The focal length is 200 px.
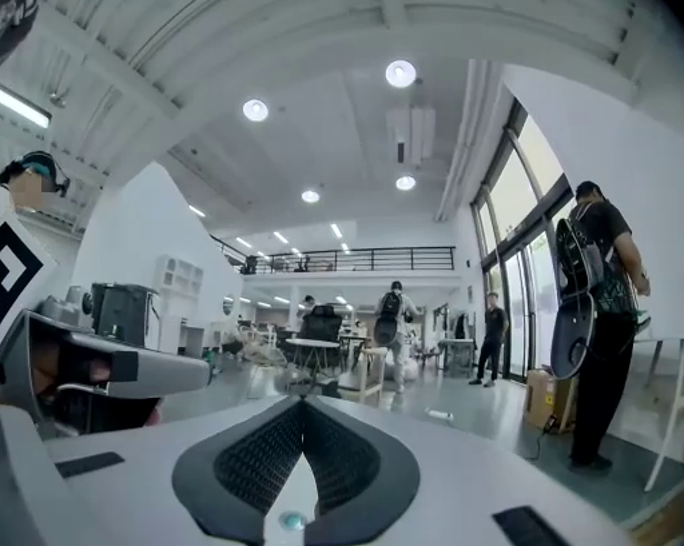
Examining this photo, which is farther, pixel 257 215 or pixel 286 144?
pixel 257 215

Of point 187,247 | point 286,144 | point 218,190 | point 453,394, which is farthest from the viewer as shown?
point 218,190

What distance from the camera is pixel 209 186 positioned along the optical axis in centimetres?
595.4

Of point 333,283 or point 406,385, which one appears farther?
point 333,283

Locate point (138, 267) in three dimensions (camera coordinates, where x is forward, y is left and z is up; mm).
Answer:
(2377, 3354, 194)

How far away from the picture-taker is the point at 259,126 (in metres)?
4.25

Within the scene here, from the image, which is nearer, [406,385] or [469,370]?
[406,385]

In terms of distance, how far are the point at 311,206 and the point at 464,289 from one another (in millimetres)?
5429

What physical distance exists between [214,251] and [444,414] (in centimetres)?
537.2

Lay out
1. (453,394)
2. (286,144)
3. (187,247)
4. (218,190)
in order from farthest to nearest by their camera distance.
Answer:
1. (218,190)
2. (286,144)
3. (187,247)
4. (453,394)

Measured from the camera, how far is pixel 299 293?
22.057 ft

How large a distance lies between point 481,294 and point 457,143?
338.7 centimetres

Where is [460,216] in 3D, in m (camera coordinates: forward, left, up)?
(5.431, -3.332, 1.603)

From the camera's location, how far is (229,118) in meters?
3.91

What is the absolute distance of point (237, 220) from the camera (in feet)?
24.46

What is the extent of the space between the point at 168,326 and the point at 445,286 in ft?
21.80

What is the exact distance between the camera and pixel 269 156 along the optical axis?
16.960 feet

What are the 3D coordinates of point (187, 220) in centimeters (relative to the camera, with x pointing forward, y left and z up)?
(359.5, 327.4, 123.1)

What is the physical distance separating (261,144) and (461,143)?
4.80m

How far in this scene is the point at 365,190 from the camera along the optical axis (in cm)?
632.7

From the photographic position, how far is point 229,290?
487.6cm

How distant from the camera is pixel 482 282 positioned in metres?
4.54

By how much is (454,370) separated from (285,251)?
6741 mm
